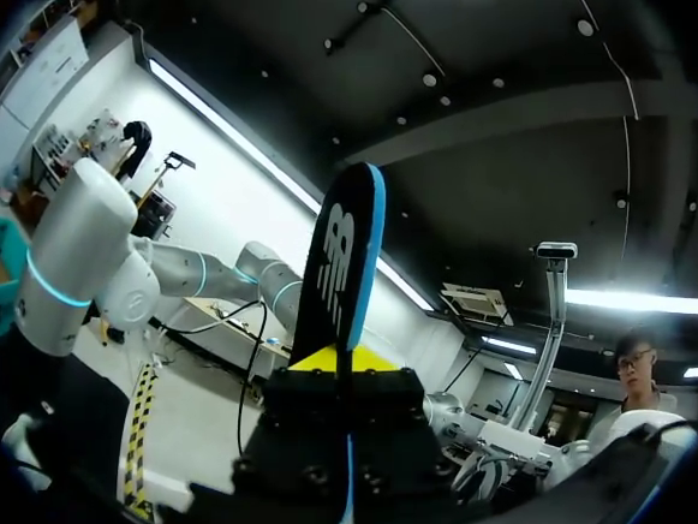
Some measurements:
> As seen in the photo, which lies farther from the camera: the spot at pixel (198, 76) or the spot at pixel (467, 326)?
My answer is the spot at pixel (467, 326).
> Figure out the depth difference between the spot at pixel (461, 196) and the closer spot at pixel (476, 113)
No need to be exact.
My estimate is 127cm.
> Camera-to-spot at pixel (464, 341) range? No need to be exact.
That's 547cm.
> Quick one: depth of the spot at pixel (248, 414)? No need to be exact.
Depth: 216cm.
